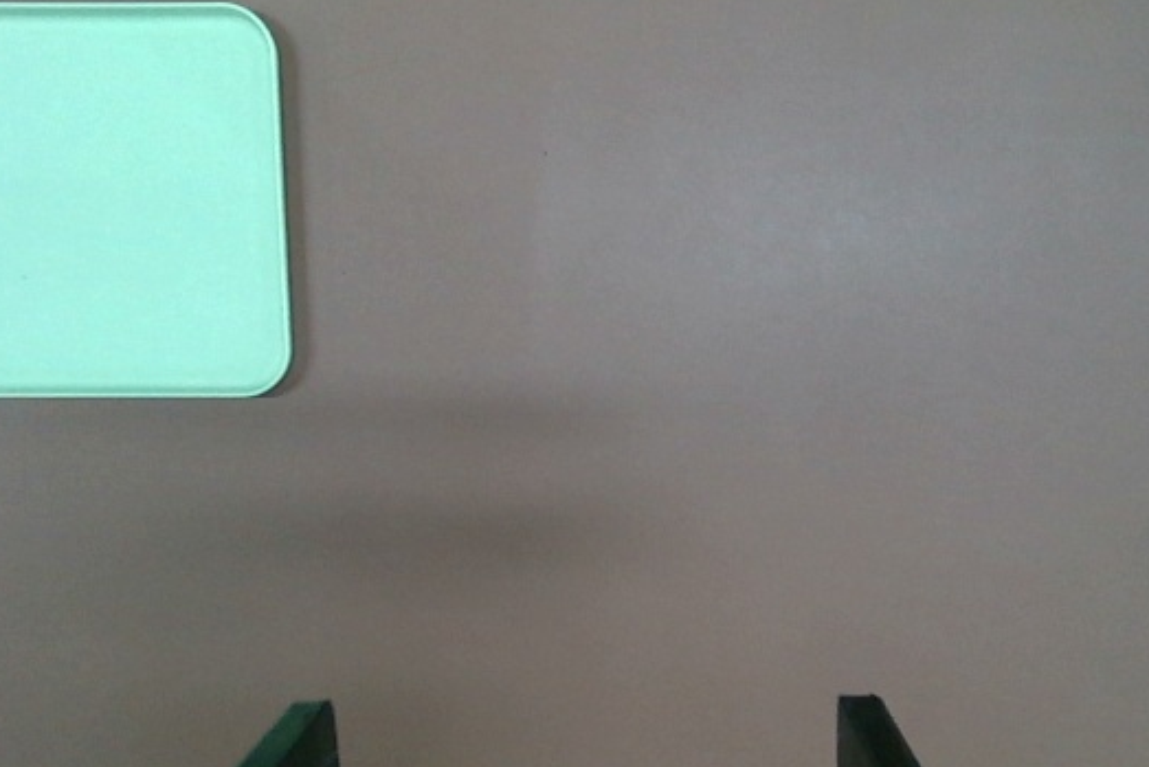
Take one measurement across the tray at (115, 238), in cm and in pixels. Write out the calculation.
True size ≈ 26.6 cm
Opposite edges: (114, 5), (114, 394)
Size in pixels = 394 − 5 = 389 px
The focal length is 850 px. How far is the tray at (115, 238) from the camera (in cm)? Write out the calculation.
Depth = focal length × true size ÷ size in pixels = 850 × 26.6 ÷ 389 = 58.1 cm
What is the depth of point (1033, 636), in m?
0.615
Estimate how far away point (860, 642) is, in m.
0.618
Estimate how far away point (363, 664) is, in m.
0.626
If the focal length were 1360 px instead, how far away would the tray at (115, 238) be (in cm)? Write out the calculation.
Depth = focal length × true size ÷ size in pixels = 1360 × 26.6 ÷ 389 = 93.0 cm
